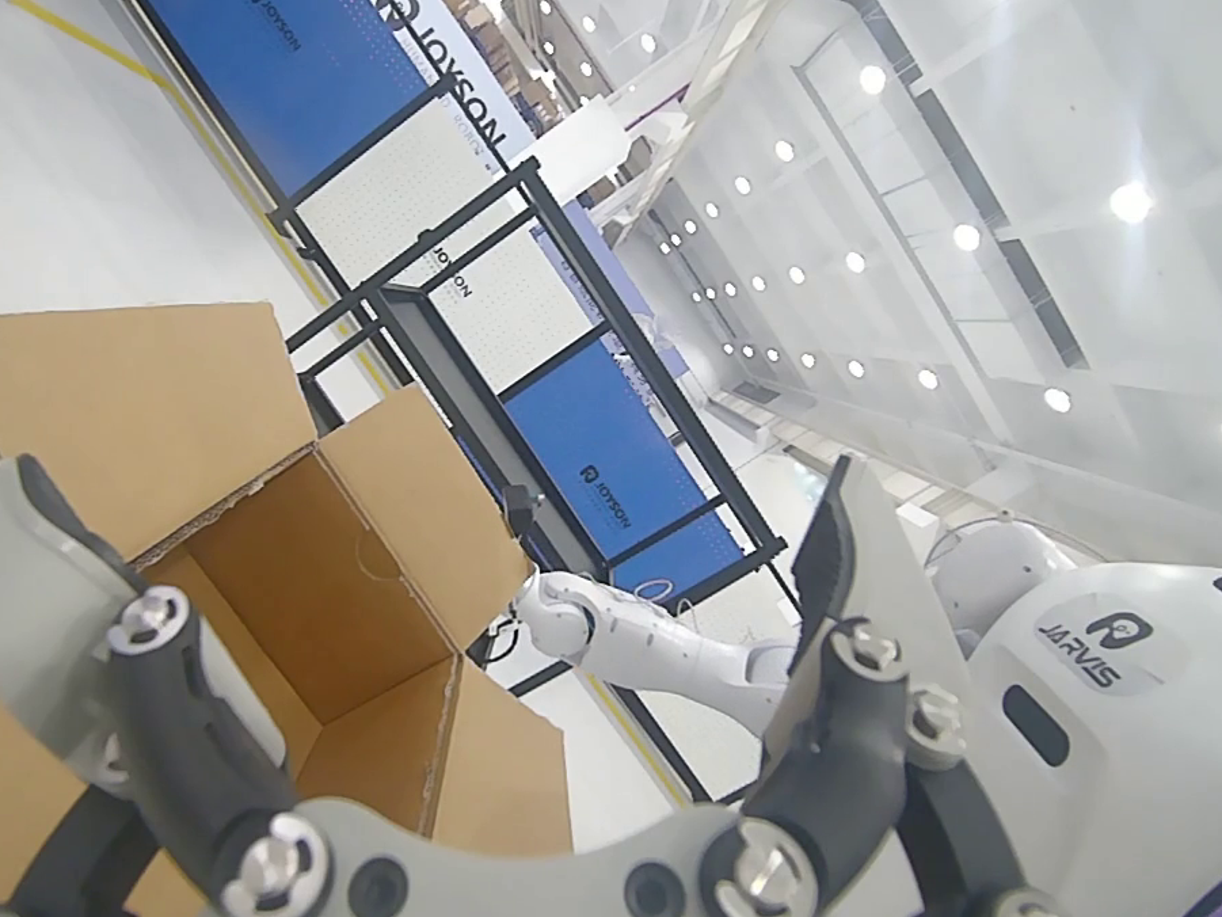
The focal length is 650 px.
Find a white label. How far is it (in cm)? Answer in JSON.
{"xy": [1101, 639], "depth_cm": 38.7}
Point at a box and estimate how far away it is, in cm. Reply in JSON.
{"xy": [342, 564], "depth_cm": 56.6}
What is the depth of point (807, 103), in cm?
550.1
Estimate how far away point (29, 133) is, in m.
1.811
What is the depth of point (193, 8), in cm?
303.4
